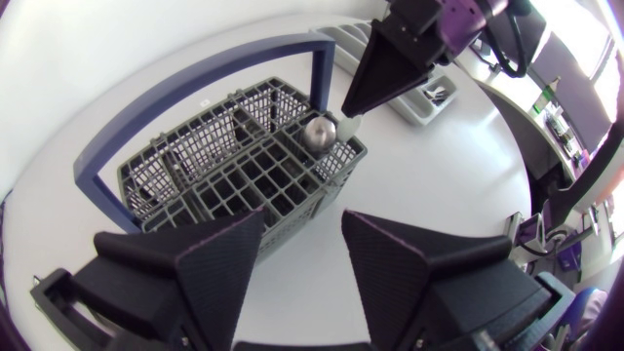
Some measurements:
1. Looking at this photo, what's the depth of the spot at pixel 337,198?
0.310 m.
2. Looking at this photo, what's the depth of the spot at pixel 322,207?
0.272 m.
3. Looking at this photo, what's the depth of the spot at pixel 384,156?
0.361 m.
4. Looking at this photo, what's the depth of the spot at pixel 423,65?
0.121 m.
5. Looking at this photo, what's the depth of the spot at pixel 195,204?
0.164 m.
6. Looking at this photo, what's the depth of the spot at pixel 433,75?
0.483 m.
